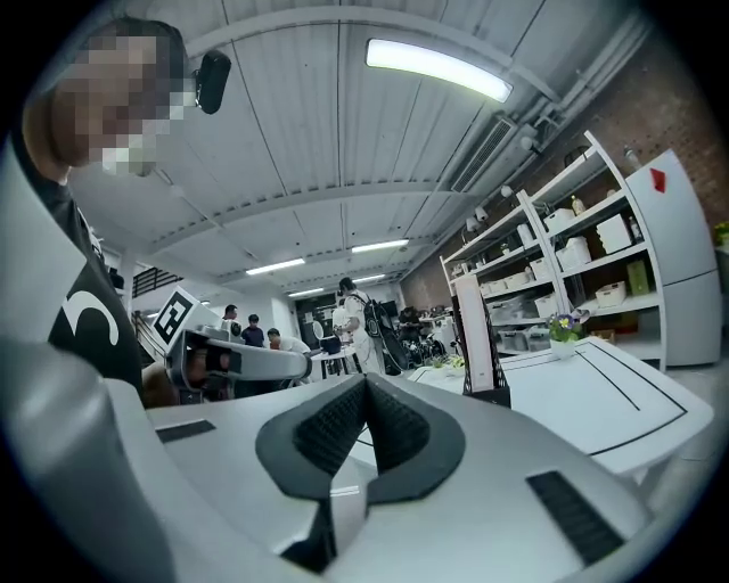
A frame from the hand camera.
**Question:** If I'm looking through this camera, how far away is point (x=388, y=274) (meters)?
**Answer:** 5.41 metres.

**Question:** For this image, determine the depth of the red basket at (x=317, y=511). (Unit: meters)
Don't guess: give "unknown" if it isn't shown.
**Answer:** unknown

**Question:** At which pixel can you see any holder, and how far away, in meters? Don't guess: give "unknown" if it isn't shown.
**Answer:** (x=490, y=392), 0.24 metres

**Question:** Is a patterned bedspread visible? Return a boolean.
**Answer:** False

